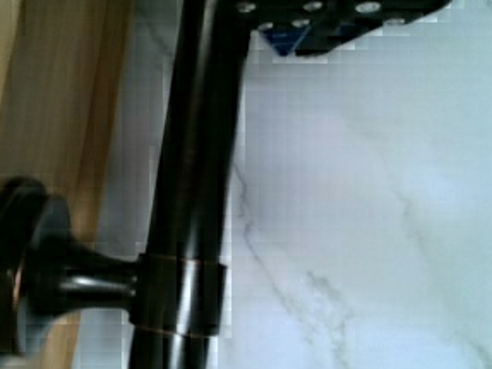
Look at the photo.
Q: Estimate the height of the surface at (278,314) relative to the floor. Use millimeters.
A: 0 millimeters
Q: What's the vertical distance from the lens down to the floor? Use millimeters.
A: 226 millimeters
